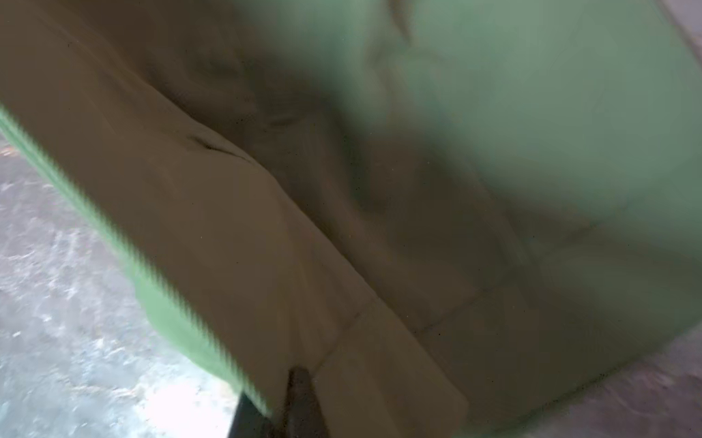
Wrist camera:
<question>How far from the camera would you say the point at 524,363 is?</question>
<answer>19.4 centimetres</answer>
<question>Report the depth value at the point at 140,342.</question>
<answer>23.7 centimetres</answer>
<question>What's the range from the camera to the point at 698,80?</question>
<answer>19.8 centimetres</answer>
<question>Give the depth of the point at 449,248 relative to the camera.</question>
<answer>20.4 centimetres</answer>
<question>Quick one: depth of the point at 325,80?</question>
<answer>21.8 centimetres</answer>
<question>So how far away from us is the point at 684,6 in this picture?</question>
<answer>20.3 centimetres</answer>
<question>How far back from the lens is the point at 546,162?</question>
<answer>20.4 centimetres</answer>
